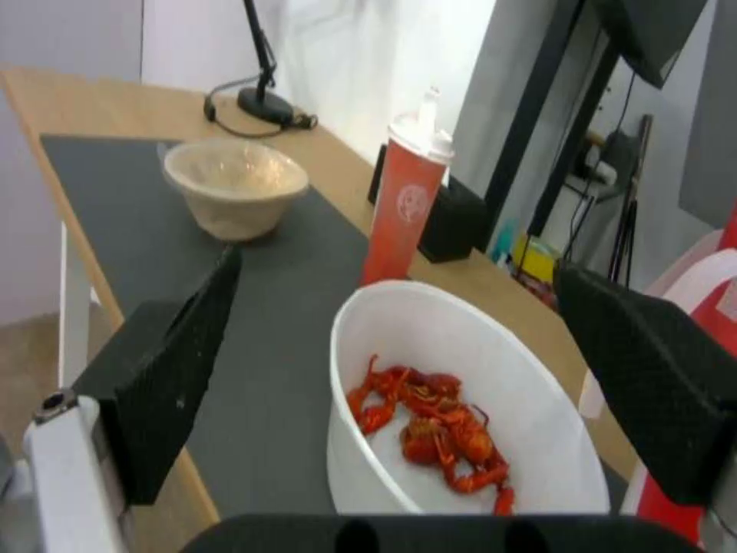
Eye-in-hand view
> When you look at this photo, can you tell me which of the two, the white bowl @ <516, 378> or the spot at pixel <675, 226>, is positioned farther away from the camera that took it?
Of the white bowl @ <516, 378> and the spot at pixel <675, 226>, the one sitting further away is the spot at pixel <675, 226>.
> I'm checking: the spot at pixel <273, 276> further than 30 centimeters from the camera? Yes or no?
yes
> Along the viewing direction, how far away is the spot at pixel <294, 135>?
Looking through the camera, the spot at pixel <294, 135> is about 93.8 centimeters away.
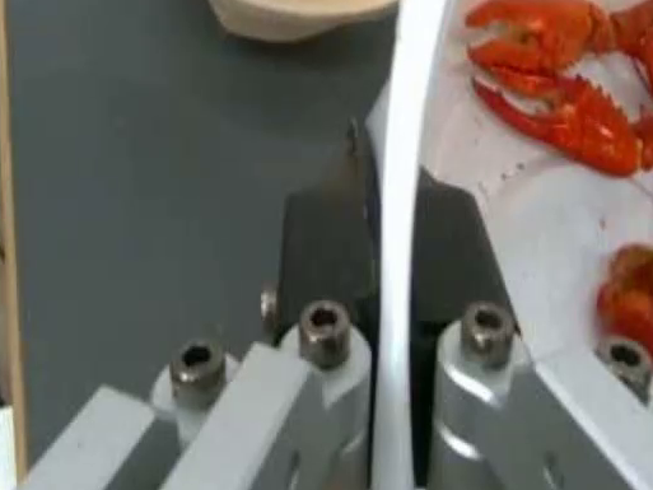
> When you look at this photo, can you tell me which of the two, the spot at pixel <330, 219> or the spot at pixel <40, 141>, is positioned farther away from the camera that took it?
Of the spot at pixel <330, 219> and the spot at pixel <40, 141>, the one sitting further away is the spot at pixel <40, 141>.
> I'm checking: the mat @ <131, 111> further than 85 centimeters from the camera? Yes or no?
no
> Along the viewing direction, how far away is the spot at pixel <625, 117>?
Looking through the camera, the spot at pixel <625, 117> is about 19.4 centimeters away.
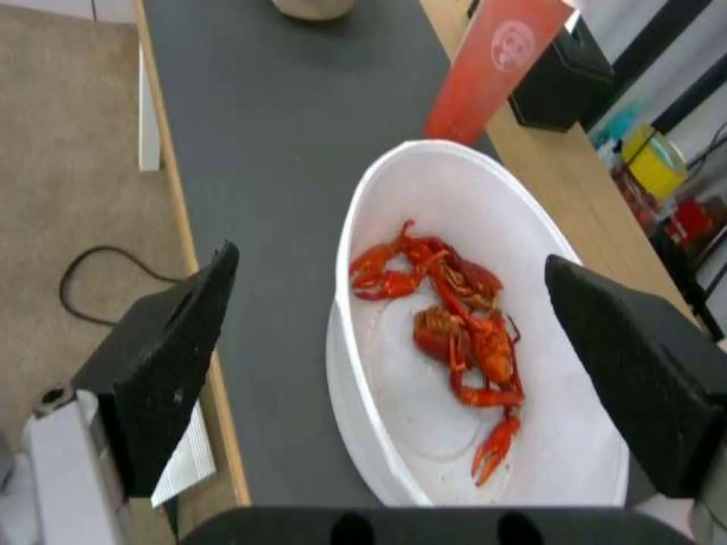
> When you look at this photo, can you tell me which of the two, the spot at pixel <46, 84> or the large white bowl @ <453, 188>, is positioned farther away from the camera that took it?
Of the spot at pixel <46, 84> and the large white bowl @ <453, 188>, the one sitting further away is the spot at pixel <46, 84>.
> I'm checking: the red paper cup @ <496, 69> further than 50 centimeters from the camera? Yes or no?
no
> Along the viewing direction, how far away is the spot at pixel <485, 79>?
Looking through the camera, the spot at pixel <485, 79> is about 37.1 centimeters away.
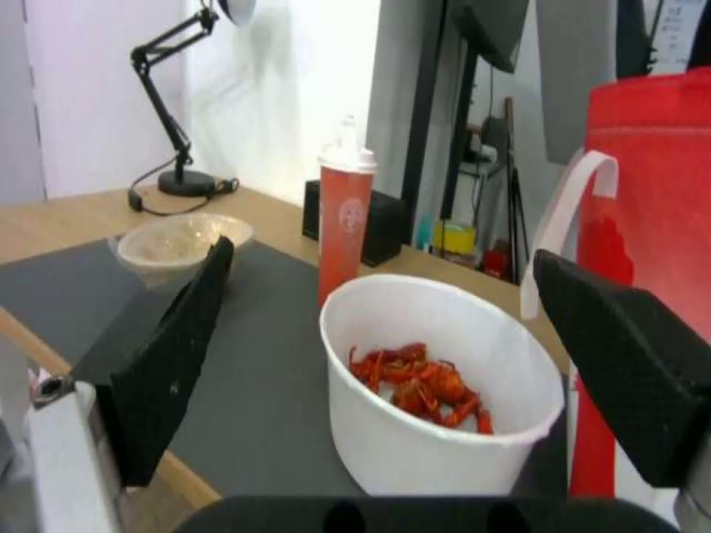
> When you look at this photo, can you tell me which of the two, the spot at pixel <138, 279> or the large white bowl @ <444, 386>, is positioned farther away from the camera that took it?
Of the spot at pixel <138, 279> and the large white bowl @ <444, 386>, the one sitting further away is the spot at pixel <138, 279>.
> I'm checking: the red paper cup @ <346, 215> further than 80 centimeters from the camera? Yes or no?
no
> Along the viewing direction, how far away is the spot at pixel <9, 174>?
Looking through the camera, the spot at pixel <9, 174> is about 100.0 centimeters away.
